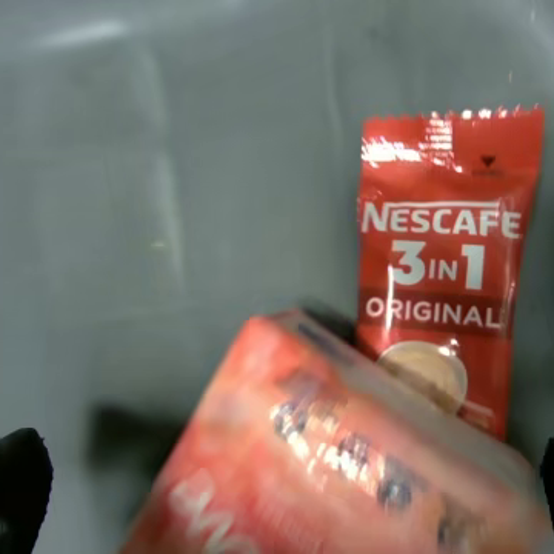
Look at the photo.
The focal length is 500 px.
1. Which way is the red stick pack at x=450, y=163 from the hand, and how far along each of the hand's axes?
Right: 3.2 cm; up: 4.8 cm; forward: 3.2 cm.
